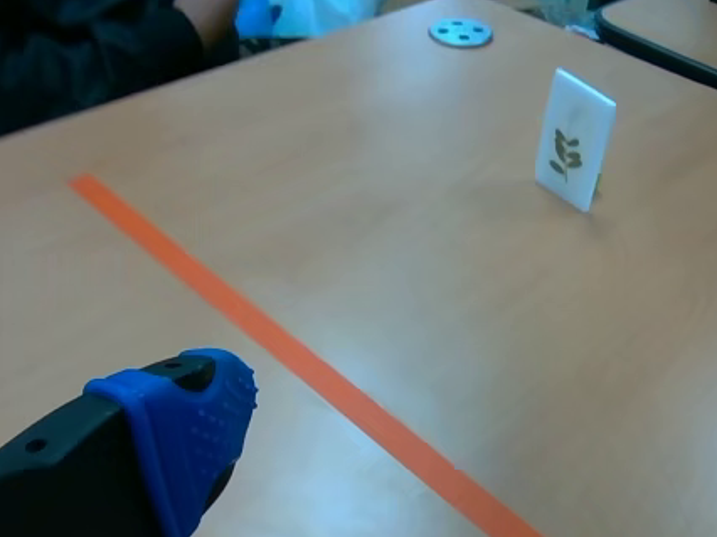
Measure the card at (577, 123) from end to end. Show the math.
Actual size ~ 8.7 cm
Opposite edges: (558, 194), (588, 85)
Apparent size = sqrt((588 - 558)**2 + (194 - 85)**2) = 113 px
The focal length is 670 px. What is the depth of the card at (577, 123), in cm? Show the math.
Distance from the camera = focal length * actual size / apparent size = 670 * 8.7 / 113 = 51.6 cm
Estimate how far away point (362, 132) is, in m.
0.560
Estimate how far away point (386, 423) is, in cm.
37.7
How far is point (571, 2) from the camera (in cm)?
204.7
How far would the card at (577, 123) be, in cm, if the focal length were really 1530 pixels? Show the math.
Distance from the camera = focal length * actual size / apparent size = 1530 * 8.7 / 113 = 117.8 cm
